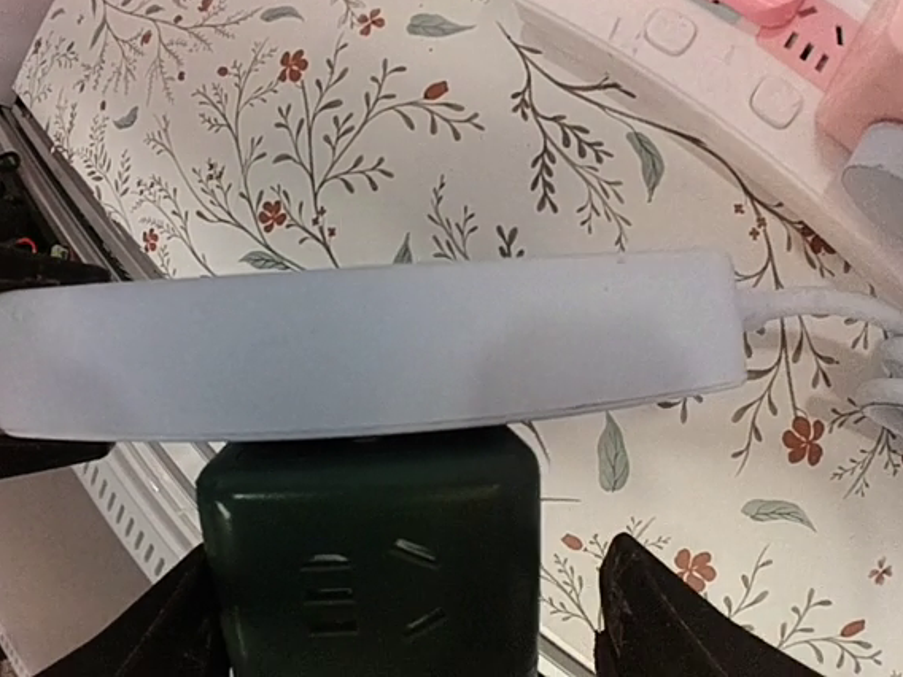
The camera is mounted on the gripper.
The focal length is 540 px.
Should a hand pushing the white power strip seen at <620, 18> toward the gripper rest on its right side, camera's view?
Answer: yes
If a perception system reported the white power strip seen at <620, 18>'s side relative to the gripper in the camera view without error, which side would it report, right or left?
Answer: right
